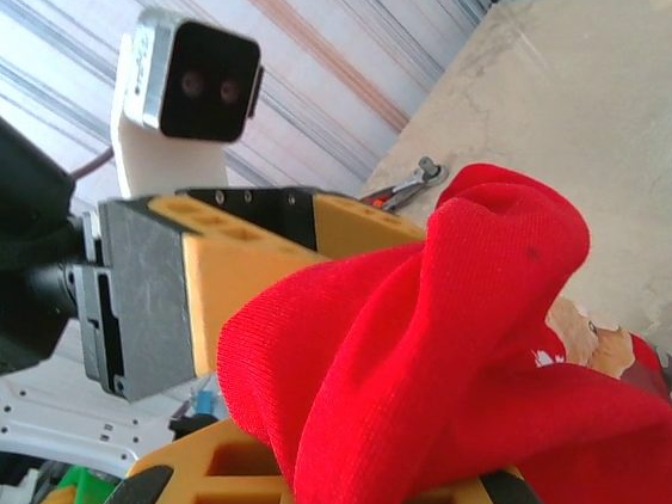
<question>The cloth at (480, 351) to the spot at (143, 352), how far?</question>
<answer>approx. 10.3 centimetres</answer>
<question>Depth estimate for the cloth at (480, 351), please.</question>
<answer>approx. 6.2 centimetres</answer>
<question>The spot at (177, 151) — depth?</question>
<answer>approx. 19.4 centimetres</answer>
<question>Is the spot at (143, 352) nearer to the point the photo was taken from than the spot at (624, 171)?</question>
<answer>yes</answer>
